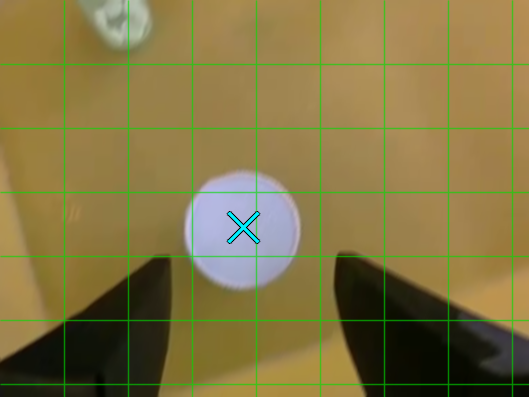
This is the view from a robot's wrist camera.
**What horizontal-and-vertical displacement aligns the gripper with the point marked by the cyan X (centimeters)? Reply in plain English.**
To point right at the point marked by the cyan X, I need to shift 0.5 cm to the left and 1.7 cm up.

